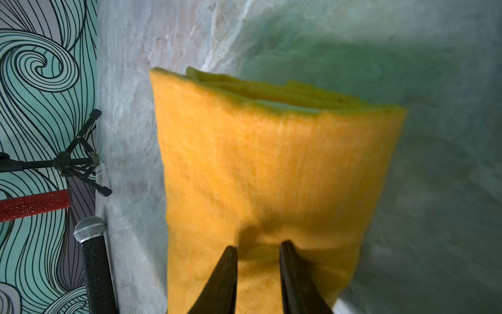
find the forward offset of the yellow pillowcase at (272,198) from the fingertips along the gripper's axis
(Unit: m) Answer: 0.007
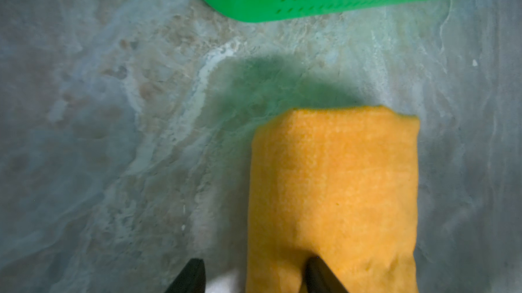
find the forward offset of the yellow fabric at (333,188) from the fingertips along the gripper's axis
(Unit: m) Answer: 0.014
